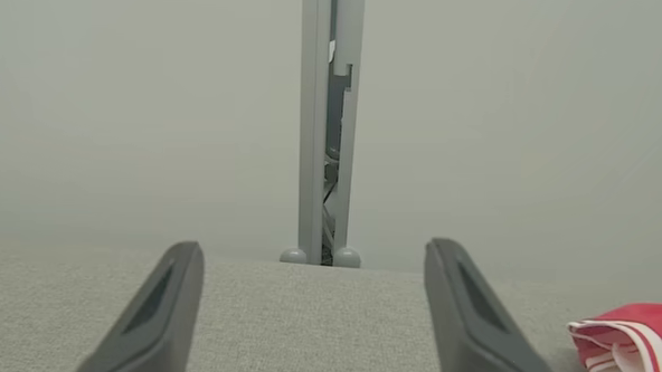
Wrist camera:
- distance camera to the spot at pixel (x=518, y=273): 789 mm
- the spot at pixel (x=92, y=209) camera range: 769 mm
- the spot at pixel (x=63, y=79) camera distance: 705 mm
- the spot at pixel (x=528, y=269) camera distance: 785 mm
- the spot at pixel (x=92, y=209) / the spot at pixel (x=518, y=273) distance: 607 mm
